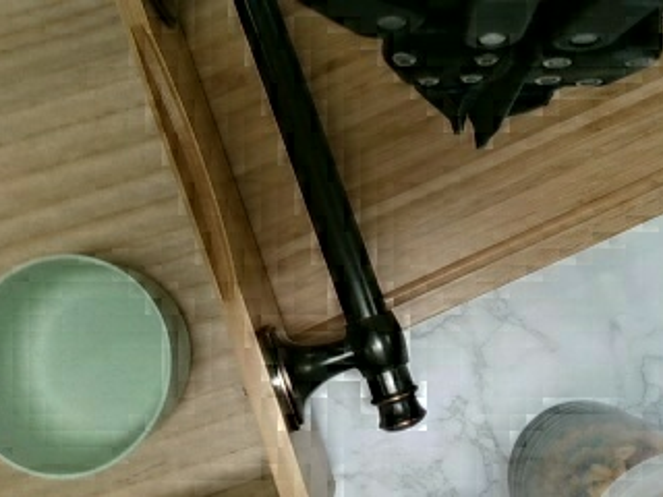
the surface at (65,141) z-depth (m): 0.39
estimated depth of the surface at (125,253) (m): 0.38
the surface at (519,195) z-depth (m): 0.39
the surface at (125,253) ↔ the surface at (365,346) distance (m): 0.16
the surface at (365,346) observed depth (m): 0.31
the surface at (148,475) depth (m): 0.37
